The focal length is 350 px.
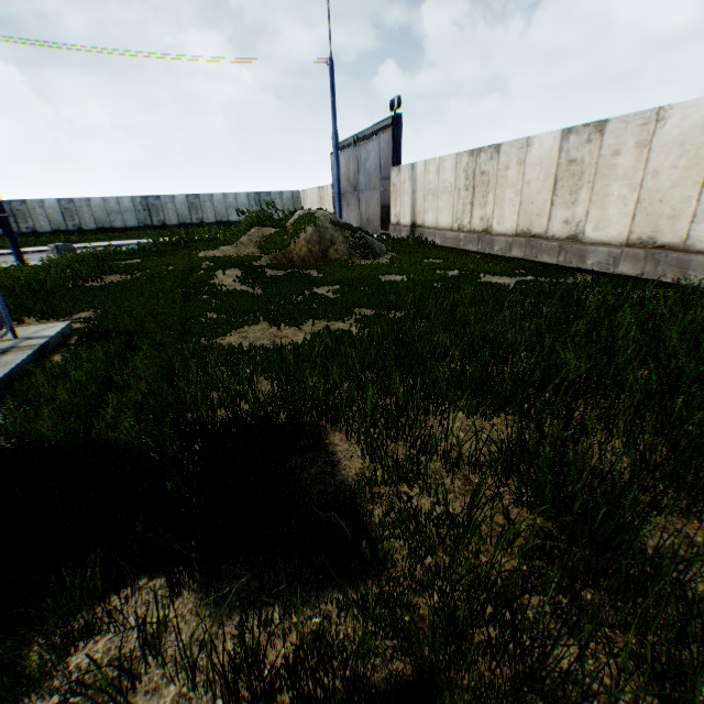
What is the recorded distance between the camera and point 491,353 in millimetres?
4609

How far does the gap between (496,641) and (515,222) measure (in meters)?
12.7

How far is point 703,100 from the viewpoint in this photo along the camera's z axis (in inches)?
277

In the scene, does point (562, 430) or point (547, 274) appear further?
point (547, 274)

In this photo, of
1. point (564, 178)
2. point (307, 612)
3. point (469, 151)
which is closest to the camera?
point (307, 612)

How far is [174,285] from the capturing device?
28.4 ft

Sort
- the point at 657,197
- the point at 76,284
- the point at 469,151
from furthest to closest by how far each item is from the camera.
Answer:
the point at 469,151, the point at 76,284, the point at 657,197

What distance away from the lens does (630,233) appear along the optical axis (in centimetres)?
869

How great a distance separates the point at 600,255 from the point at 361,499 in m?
10.1

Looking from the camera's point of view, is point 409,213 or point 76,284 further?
point 409,213

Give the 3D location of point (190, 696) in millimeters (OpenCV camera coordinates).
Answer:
(-782, 1673, 1708)

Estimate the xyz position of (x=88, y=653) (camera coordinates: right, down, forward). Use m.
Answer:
(-0.98, 1.13, 1.31)

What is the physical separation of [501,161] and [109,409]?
13.4m

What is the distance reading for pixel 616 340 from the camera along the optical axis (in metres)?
4.90

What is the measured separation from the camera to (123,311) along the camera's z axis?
7496 mm

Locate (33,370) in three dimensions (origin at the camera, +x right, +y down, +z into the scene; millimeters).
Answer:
(-4552, 259, 5031)

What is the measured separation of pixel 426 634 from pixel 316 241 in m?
12.9

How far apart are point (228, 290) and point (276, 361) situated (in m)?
4.14

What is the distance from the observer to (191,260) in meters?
11.1

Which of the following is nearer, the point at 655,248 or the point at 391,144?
the point at 655,248

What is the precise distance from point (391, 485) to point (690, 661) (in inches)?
68.8

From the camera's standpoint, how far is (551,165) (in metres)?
10.4

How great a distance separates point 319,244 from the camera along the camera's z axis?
13195mm
